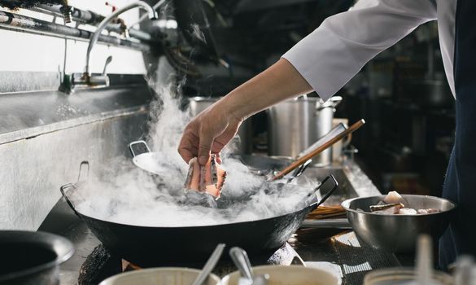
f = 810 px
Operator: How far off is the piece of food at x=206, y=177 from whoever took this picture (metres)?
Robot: 1.82
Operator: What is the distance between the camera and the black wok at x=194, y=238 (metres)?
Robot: 1.57
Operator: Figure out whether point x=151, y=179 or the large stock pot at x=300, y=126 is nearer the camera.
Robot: point x=151, y=179
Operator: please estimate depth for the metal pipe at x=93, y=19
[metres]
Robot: 2.49
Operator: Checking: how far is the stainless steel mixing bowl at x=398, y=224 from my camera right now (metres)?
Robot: 1.67
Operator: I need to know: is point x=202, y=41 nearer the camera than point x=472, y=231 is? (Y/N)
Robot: N
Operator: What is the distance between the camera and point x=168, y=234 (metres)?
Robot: 1.56
